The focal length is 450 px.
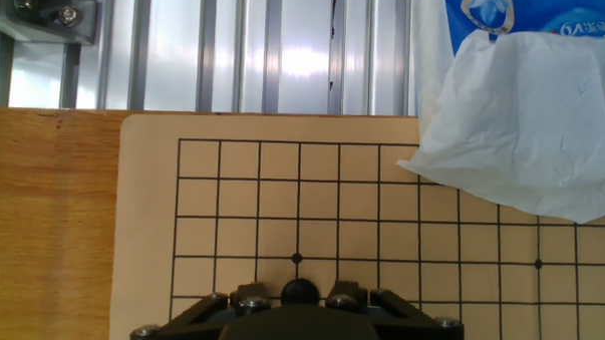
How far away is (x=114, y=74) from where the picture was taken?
27.7 centimetres

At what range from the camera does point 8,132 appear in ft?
0.893

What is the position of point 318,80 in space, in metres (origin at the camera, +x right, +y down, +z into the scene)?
(0.010, -0.055, 0.279)

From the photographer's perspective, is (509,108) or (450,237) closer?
(509,108)

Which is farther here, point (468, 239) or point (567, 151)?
point (468, 239)

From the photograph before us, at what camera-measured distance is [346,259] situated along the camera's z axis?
267 millimetres

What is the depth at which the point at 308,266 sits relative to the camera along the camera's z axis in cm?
26.7

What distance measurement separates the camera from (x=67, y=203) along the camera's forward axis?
0.270m

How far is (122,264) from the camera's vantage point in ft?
0.875

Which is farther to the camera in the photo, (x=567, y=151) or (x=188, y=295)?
(x=188, y=295)

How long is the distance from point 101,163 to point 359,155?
0.504ft

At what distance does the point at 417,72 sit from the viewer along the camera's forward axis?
273 mm

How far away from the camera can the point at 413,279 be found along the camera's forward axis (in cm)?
26.7

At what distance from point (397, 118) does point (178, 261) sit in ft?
0.510

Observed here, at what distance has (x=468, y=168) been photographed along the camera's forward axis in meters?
0.243

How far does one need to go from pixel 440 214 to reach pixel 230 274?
0.424 feet

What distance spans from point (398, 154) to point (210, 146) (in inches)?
4.46

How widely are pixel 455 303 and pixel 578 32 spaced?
16.1 cm

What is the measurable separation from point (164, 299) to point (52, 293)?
0.212 feet

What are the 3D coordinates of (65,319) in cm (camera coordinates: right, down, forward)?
(-13.7, 8.6, 26.6)

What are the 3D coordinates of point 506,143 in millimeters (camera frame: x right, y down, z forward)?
(105, -13, 233)
